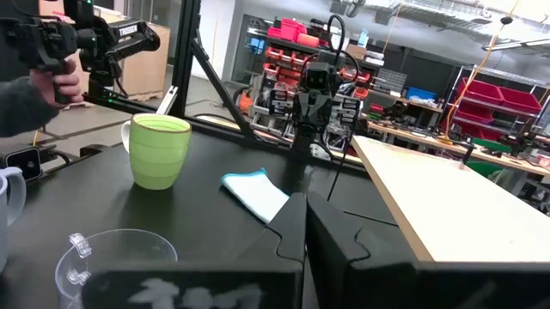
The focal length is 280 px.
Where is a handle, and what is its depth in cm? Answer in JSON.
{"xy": [12, 172], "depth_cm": 25.9}
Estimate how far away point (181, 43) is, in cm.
64.7
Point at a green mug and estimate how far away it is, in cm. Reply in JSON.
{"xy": [155, 134], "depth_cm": 40.7}
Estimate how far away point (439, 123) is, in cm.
272.2
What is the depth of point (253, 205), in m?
0.464
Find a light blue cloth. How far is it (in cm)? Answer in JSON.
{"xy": [256, 192], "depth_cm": 50.6}
